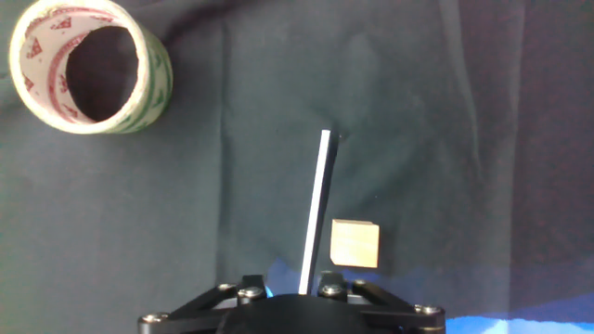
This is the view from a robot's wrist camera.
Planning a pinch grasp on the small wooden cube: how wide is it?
3.4 cm wide.
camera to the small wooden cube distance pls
Its depth is about 29.5 cm.
